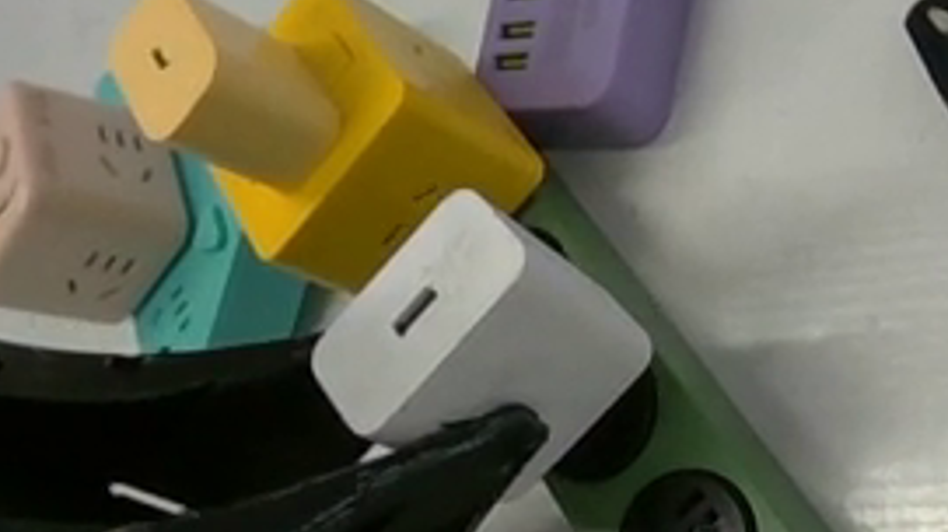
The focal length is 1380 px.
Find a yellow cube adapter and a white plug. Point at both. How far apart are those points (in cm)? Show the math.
Yellow cube adapter: pixel (425, 134), depth ≈ 34.1 cm
White plug: pixel (480, 320), depth ≈ 28.4 cm
Offset in the image plane ≈ 5.1 cm
Depth offset = 34.1 − 28.4 = 5.7 cm
Straight-line distance = √(offset in the image plane² + depth offset²) = √(5.1² + 5.7²) = 7.6 cm
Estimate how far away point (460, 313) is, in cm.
28.7
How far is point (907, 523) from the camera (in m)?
0.325
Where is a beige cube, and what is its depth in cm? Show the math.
Location: (68, 197)
Edges: (56, 314), (88, 100)
Apparent size = √((88 − 56)² + (314 − 100)²) = 216 px
Actual size ≈ 7.1 cm
Distance = focal length × actual size ÷ apparent size = 1380 × 7.1 ÷ 216 = 45.4 cm
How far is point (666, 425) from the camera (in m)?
0.338
